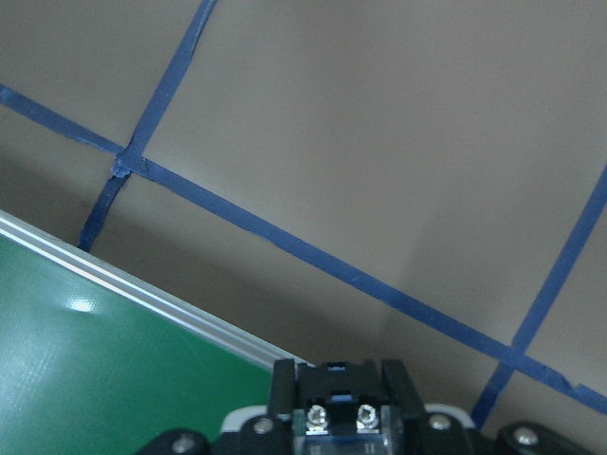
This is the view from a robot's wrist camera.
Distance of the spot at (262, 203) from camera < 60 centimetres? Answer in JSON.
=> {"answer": true}
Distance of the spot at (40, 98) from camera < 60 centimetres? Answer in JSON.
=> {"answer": true}
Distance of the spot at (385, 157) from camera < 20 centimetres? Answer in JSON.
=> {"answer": false}
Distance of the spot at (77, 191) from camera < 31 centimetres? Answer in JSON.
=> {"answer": true}
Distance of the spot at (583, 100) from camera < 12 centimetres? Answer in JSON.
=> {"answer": false}
